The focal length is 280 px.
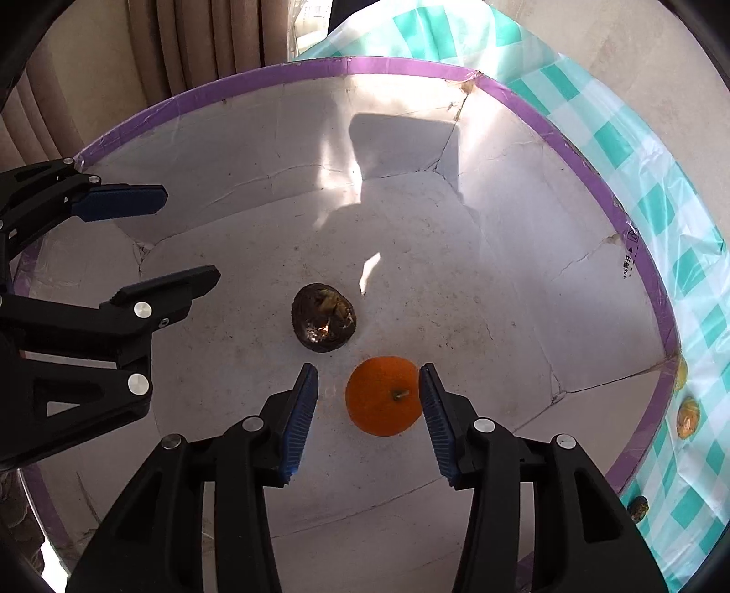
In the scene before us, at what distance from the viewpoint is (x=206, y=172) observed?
173 millimetres

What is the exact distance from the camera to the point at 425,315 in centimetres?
19.6

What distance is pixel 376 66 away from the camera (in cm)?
14.5

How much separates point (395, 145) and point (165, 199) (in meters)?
0.187

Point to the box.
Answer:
[607,192]

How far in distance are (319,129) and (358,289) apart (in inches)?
5.17

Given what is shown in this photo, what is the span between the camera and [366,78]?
155 millimetres

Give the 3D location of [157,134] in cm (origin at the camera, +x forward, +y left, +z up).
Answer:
(12.1, 13.9, 11.1)

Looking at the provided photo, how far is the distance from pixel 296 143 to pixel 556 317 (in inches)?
9.95

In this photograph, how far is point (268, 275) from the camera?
19.4 centimetres

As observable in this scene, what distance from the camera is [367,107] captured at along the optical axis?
181mm

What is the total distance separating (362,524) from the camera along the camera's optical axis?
0.138m

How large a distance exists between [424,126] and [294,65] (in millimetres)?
121

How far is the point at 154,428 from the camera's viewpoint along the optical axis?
5.50 inches

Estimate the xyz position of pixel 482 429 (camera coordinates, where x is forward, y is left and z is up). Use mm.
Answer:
(71, -33, -37)

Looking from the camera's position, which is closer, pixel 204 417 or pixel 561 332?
pixel 204 417

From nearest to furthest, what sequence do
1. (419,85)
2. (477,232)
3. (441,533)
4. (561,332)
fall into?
1. (441,533)
2. (419,85)
3. (561,332)
4. (477,232)

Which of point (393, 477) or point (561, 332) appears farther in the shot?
point (561, 332)
